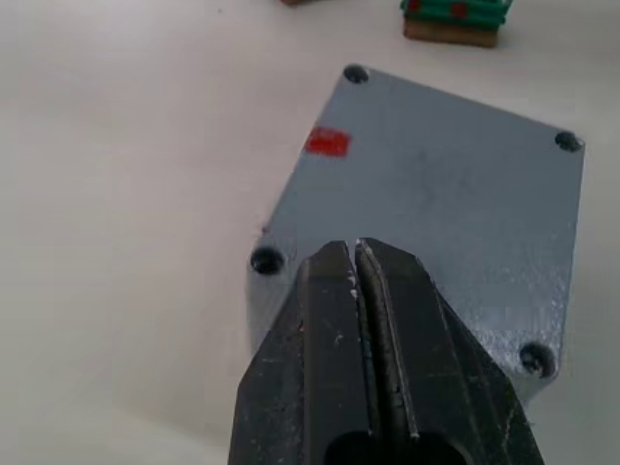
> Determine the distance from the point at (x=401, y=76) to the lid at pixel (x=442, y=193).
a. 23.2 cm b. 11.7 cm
b
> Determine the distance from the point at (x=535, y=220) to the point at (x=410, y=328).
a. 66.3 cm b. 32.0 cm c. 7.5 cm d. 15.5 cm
c
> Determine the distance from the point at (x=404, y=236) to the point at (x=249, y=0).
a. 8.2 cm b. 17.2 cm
b
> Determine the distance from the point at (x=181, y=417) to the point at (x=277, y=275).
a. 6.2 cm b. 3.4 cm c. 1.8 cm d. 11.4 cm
a
